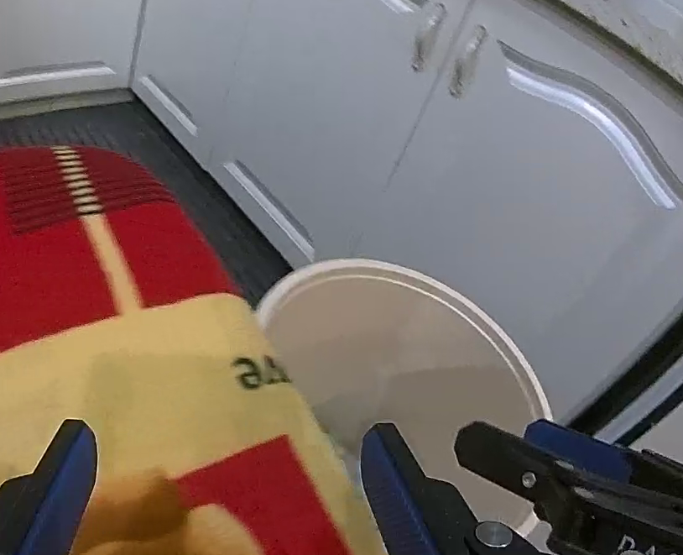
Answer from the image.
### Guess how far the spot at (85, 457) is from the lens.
10.0 cm.

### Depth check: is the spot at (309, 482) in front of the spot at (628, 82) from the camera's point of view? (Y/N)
Y.

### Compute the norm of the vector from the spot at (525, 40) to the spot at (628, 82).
14.3 cm.

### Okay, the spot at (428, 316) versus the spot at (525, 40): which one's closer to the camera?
The spot at (428, 316).

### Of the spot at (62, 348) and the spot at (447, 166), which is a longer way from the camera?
The spot at (447, 166).

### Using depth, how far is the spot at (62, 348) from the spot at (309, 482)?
12.3 cm.

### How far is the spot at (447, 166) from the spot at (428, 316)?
31.2 cm.

